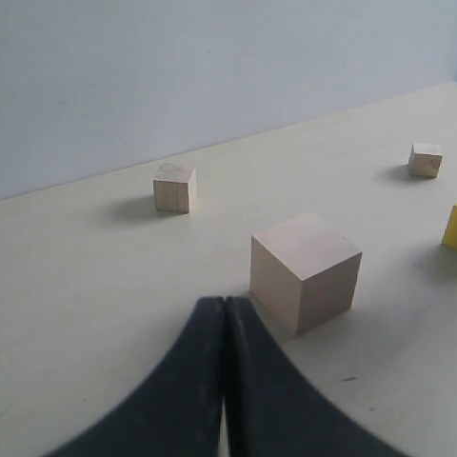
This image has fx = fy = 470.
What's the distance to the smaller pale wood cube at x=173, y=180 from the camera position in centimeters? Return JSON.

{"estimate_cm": 63.3}

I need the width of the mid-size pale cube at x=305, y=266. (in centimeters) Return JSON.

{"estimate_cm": 12.0}

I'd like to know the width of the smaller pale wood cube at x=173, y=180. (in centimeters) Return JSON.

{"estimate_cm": 5.8}

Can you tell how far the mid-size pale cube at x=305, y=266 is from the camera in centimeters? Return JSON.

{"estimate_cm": 44.6}

